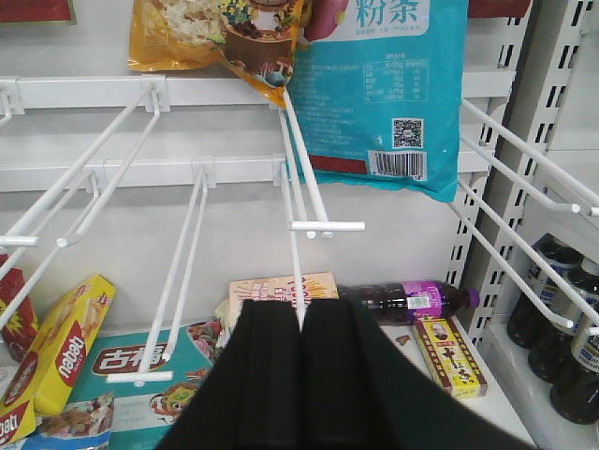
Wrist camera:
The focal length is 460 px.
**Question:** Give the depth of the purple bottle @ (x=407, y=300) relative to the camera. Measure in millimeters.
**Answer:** 669 mm

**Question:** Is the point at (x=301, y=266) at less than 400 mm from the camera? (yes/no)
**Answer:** no

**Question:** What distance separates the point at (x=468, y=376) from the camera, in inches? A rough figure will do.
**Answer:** 23 in

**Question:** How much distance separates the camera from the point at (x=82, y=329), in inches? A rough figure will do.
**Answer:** 22 in

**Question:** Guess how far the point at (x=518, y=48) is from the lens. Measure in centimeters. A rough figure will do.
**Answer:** 55 cm

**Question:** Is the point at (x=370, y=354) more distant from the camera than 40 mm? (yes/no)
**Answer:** yes

